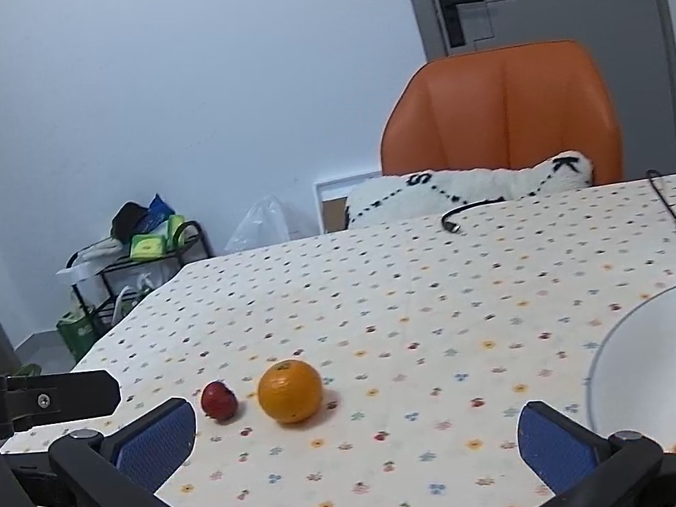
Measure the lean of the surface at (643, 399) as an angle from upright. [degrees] 47 deg
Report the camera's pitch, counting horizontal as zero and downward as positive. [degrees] 20 deg
